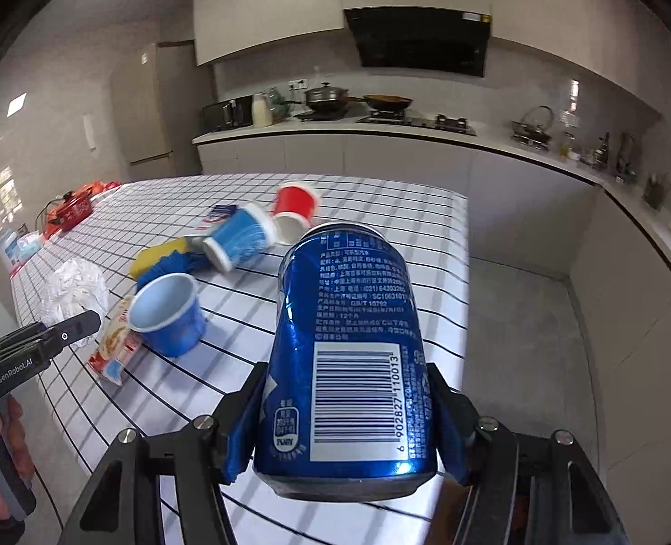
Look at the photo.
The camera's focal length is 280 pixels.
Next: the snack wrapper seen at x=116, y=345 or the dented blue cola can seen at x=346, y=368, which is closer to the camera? Closer: the dented blue cola can
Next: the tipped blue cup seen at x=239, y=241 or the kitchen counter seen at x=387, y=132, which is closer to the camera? Closer: the tipped blue cup
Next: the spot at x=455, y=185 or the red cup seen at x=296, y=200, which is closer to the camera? Closer: the red cup seen at x=296, y=200
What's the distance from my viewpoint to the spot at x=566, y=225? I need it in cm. About 122.8 centimeters from the camera.
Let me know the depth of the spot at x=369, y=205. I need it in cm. That's 46.5 centimeters.
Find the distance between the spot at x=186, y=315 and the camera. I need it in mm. About 226 millimeters from the camera.
